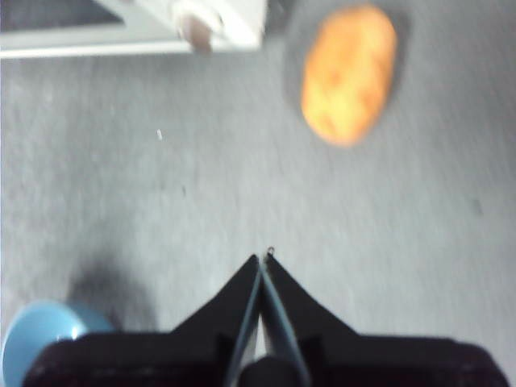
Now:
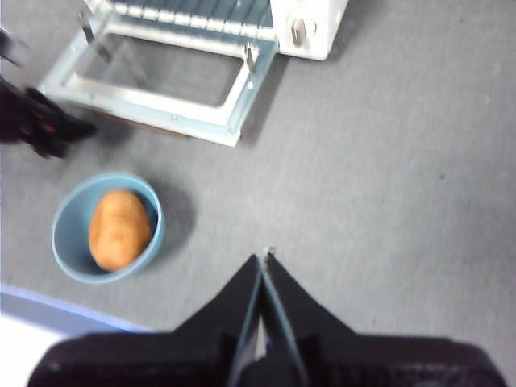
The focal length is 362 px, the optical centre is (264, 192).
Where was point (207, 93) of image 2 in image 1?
[131, 133]
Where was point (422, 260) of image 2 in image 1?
hidden
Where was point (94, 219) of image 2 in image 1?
hidden
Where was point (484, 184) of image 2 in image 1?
out of view
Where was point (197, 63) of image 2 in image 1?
[110, 89]
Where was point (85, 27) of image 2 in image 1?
out of view
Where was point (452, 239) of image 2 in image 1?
[501, 312]
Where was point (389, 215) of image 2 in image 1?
[400, 284]
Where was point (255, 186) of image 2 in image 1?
[215, 261]
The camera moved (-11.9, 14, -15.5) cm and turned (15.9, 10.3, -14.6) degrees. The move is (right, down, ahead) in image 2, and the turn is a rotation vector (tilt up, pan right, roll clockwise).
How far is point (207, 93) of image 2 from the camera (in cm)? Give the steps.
Match in image 1: (131, 133)
Lens distortion: small
Without the rotation = (131, 133) rotated by (-15.9, -10.3, 14.6) degrees = (63, 190)
Parallax in x = 63 - 207 = -144 px
Pixels from centre = 63 - 264 = -201 px
Depth = (focal length · move right - pixels from centre · move ahead) / parallax = (362 · (-11.9) - (-201) · (-15.5)) / (-144) = (-4307.8 - 3115.5) / (-144) = -7423.3 / (-144) = 51.6 cm
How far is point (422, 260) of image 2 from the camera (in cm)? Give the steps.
Match in image 1: hidden, so can't triangulate
Depth ≈ 39.8 cm
